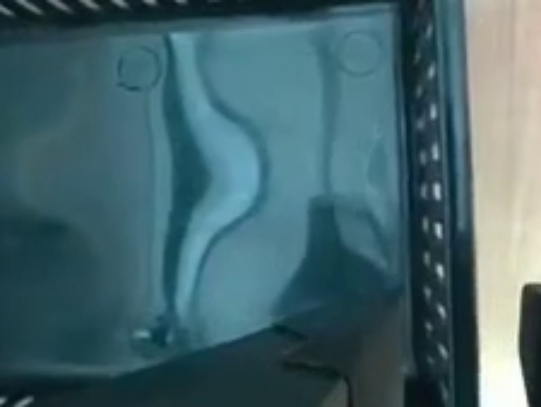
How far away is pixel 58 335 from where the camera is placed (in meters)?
0.201

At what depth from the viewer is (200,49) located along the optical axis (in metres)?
0.194

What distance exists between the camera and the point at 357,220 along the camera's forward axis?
182mm

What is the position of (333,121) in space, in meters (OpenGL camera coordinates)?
(0.015, 0.019, -0.184)

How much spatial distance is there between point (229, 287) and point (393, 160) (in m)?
0.050

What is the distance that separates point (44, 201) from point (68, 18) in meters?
0.045

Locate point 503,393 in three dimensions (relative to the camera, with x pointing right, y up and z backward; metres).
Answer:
(0.053, -0.043, -0.172)

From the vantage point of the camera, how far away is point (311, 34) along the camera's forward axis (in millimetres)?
187

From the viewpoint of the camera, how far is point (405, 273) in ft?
0.588

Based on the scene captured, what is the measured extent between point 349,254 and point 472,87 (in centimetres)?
4.8

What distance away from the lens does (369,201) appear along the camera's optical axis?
0.181m

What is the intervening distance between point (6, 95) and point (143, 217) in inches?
1.88

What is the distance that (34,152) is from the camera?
0.669 ft

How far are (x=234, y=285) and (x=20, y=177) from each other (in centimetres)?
6.1

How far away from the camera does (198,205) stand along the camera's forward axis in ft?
0.631

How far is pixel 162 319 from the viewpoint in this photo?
19.5 cm

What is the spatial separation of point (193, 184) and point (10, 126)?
50 mm

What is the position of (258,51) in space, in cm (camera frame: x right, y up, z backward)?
(-0.2, 3.6, -19.0)
